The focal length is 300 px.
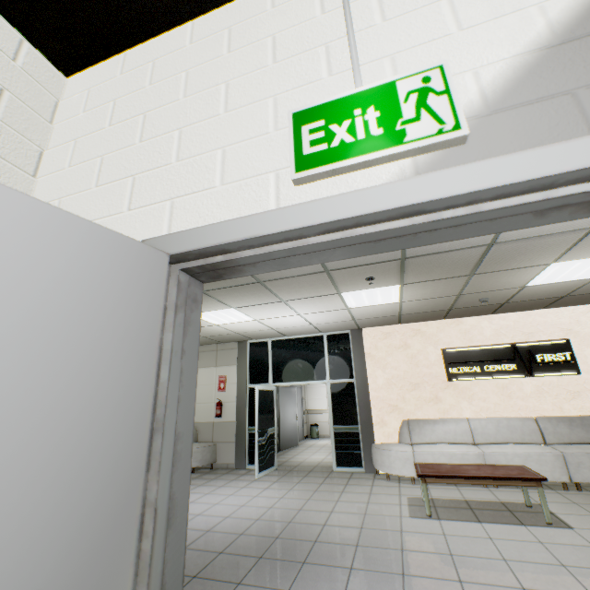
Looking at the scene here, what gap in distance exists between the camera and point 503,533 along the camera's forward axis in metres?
3.59

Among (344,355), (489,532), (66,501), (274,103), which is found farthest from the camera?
(344,355)

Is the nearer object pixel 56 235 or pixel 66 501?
pixel 66 501

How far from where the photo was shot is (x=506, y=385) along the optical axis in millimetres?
6348

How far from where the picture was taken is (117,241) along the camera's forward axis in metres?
0.78

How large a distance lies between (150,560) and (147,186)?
45.6 inches

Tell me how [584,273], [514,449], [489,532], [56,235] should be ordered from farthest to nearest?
[514,449]
[584,273]
[489,532]
[56,235]

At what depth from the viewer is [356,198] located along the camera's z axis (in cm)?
79

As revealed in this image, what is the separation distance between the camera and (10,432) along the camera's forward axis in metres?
0.53

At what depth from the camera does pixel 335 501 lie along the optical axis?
4895 mm

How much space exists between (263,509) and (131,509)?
16.3 ft

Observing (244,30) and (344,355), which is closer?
(244,30)

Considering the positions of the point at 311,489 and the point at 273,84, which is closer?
the point at 273,84

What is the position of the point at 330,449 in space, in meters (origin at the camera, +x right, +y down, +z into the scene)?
(1.18, 5.12, 9.78)

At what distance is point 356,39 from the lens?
3.34 ft

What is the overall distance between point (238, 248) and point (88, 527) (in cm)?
73

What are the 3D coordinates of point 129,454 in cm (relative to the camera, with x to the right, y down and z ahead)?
(-39, 37, 69)

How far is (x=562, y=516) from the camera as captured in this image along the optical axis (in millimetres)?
3975

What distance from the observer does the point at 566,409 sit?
5926mm

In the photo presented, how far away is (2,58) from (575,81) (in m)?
2.17

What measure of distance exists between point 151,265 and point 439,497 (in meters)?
6.02

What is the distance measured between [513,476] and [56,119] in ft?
19.4

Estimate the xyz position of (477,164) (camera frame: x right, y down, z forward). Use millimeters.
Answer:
(442, -315, 713)
